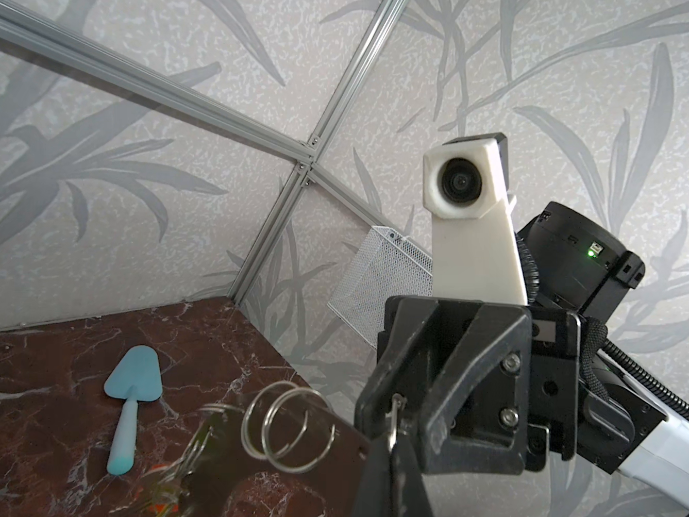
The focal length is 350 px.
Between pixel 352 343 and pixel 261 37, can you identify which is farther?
pixel 352 343

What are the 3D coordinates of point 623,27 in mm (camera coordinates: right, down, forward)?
(477, -369, 536)

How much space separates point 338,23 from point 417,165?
0.292 metres

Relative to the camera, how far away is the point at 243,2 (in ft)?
1.775

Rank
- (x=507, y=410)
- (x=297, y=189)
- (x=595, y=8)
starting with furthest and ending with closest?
(x=297, y=189) → (x=595, y=8) → (x=507, y=410)

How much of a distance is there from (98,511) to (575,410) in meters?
0.516

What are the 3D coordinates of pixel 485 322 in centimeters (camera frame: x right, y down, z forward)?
(6.1, 2.6, 14.2)

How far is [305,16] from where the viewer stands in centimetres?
62.3

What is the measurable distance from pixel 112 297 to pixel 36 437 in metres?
0.261

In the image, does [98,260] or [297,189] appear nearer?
[98,260]

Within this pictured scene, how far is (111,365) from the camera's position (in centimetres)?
59.2

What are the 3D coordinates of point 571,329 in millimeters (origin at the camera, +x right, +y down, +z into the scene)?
(109, 32, 153)

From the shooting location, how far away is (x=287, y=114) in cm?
72.4

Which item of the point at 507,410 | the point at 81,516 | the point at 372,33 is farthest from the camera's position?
the point at 372,33

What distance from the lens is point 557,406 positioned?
156 millimetres

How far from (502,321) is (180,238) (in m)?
0.695

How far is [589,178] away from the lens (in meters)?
0.564

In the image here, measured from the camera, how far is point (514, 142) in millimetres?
625

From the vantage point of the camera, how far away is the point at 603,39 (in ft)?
1.805

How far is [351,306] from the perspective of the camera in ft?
2.302

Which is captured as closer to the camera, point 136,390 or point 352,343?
point 136,390

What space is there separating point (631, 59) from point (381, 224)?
519 millimetres

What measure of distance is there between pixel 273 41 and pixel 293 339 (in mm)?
593
